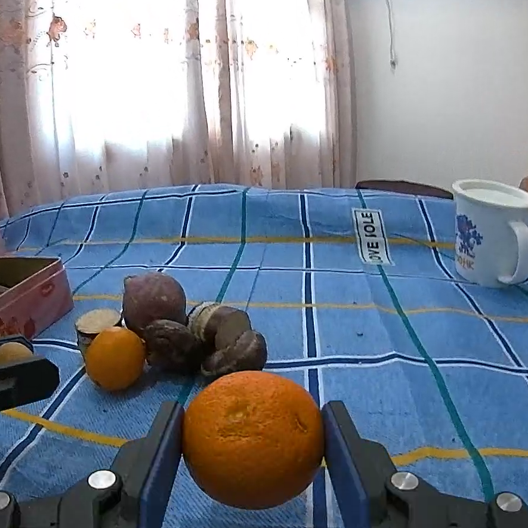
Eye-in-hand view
**Smaller in real life: the white enamel mug or the large orange located at (253, 444)?**
The large orange.

**Would carrying the large orange located at (253, 444) to the white enamel mug move it farther from the camera or closer to the camera?**
Farther.

**To get to the large orange located at (253, 444), must the white enamel mug move right or left in the picture?**
Left.

**Which vertical direction in the frame gets the white enamel mug over to the large orange located at (253, 444)?**
Down.

